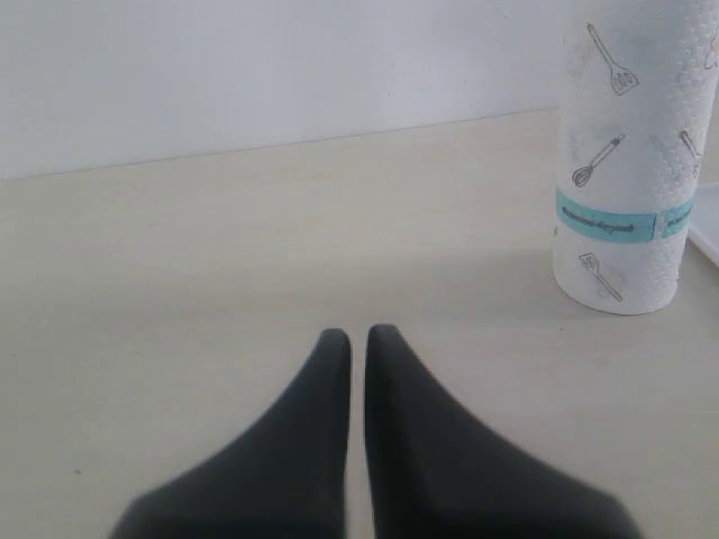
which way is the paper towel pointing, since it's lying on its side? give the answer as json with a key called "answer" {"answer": "it isn't lying on its side, it's standing upright"}
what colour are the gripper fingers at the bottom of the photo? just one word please black
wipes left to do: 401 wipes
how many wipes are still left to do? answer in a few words 401 wipes left
From where this photo was taken, how far away is pixel 460,47? Maybe 24 inches.
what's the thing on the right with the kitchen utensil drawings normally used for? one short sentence it's paper towel, used for wiping up spills and drying things.
How far is the roll at 629,157 from where the picture was taken? The depth is 12 inches.
